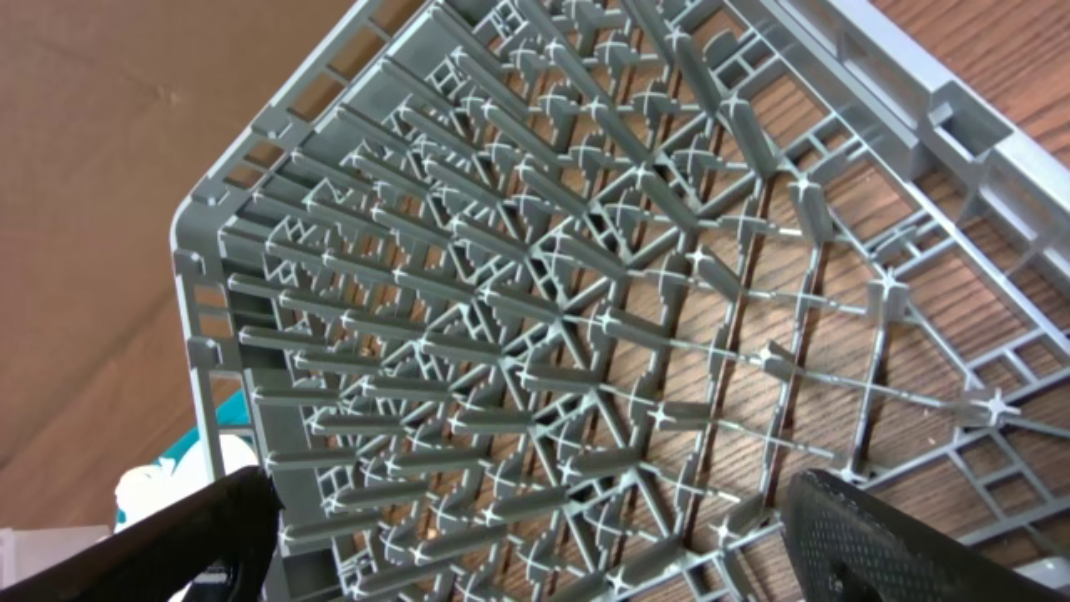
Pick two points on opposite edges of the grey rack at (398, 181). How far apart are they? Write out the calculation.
True size ~ 56.6 cm
Opposite edges: (179, 300), (1034, 300)
Size in pixels = 1034 - 179 = 855 px
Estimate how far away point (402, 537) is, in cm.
38.7
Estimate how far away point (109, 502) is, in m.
0.655
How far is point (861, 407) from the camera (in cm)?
26.6
